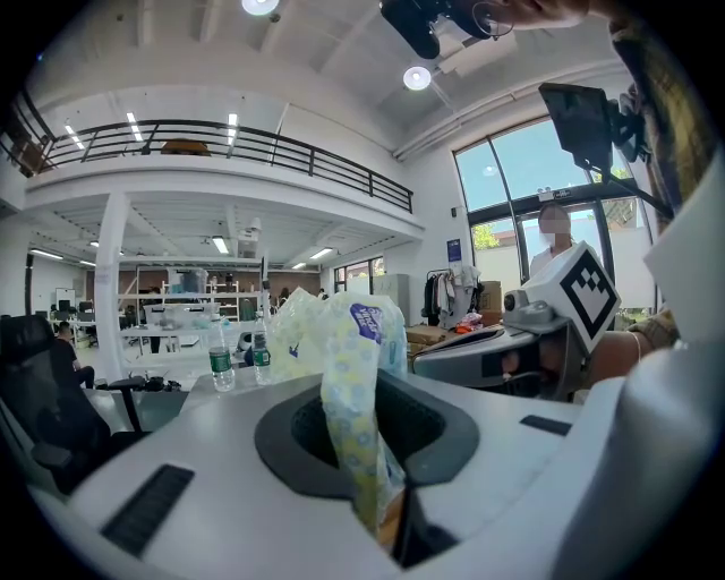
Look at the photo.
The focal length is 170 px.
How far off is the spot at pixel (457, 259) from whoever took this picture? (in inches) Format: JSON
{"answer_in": 124.1}
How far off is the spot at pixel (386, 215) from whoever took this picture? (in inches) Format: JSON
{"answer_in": 121.2}
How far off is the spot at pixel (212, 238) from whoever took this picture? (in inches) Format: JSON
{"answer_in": 102.1}
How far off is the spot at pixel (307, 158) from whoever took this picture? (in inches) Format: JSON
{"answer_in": 95.4}
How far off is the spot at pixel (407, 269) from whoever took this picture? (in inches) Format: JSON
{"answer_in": 165.6}
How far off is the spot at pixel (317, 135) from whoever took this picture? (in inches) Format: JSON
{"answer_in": 102.6}
